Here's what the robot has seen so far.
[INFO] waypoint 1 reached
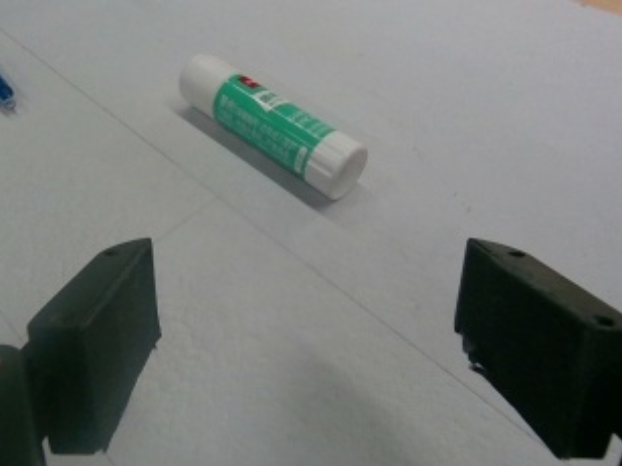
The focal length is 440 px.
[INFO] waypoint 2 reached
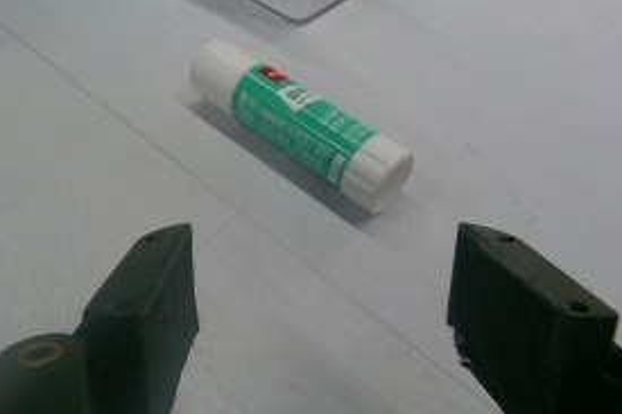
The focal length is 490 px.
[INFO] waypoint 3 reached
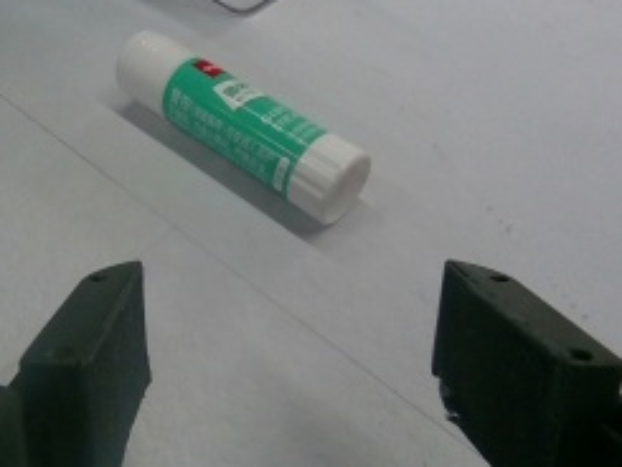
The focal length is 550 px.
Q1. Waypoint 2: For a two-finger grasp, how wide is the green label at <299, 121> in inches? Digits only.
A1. 0.9

